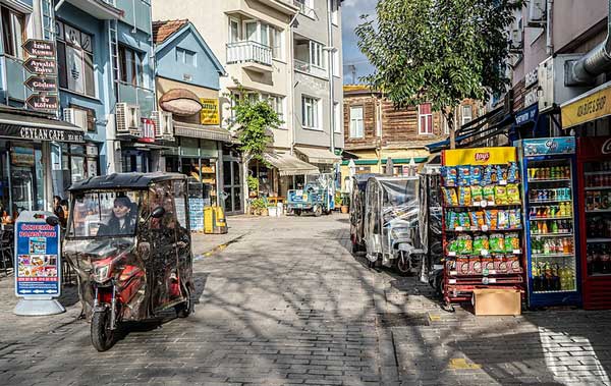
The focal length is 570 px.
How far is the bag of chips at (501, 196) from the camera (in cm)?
795.7
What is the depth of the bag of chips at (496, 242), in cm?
796.5
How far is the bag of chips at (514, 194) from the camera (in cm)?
793.8
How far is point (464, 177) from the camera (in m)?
8.047
